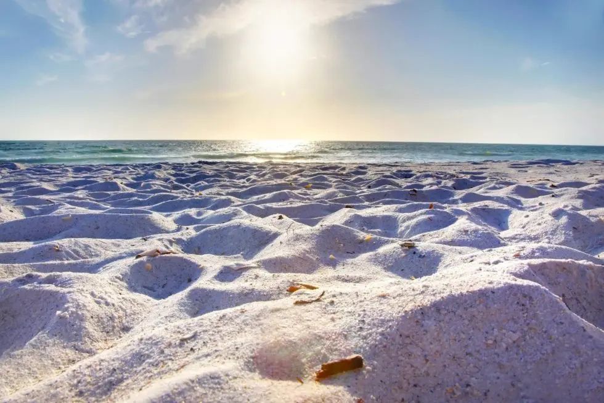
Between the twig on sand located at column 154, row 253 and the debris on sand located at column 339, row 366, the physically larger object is the twig on sand.
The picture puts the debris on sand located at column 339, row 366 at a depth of 19.7 in.
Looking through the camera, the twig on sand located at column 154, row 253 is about 36.8 in away.
